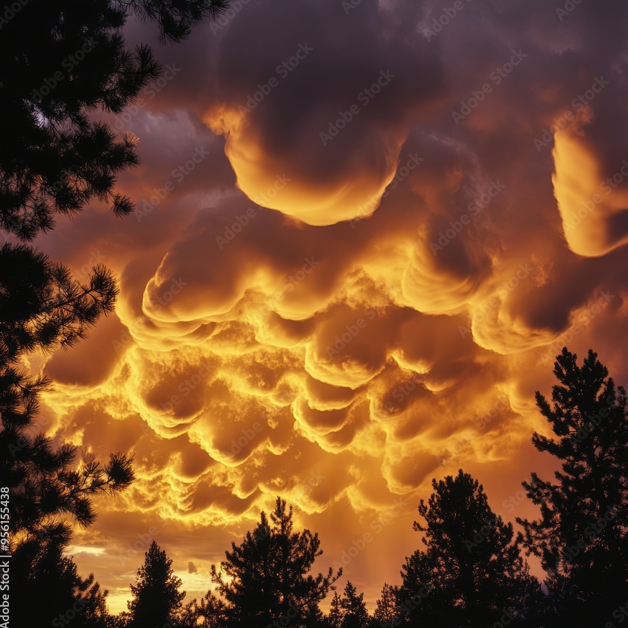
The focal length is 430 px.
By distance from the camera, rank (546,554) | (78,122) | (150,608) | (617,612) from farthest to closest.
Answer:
1. (150,608)
2. (546,554)
3. (617,612)
4. (78,122)

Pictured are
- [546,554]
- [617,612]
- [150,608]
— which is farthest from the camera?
[150,608]

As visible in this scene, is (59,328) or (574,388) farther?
(574,388)

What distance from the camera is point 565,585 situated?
20.2 metres

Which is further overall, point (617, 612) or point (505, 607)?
point (505, 607)

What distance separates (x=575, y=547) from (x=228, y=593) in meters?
19.1

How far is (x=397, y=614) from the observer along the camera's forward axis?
24.6 metres

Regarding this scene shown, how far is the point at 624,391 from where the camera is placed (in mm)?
21160

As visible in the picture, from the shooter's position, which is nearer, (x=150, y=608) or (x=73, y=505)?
(x=73, y=505)

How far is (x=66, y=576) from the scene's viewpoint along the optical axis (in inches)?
1110

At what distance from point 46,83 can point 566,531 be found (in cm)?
2554

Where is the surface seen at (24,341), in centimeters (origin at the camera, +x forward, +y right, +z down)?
(748, -508, 49)

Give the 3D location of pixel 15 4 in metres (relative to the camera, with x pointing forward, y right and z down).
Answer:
(6.52, -4.54, -4.70)

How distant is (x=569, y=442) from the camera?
21.4 meters

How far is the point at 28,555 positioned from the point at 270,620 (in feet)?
42.8

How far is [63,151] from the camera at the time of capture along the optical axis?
25.8ft

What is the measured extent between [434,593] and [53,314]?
22620 mm

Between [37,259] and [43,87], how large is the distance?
9.99 feet

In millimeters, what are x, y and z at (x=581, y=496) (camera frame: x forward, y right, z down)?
(20553, 12836, 8761)

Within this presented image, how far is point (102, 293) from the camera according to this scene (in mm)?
7636

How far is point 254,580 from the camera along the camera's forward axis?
2500 cm

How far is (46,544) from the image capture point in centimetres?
752

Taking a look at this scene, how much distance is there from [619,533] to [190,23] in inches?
986
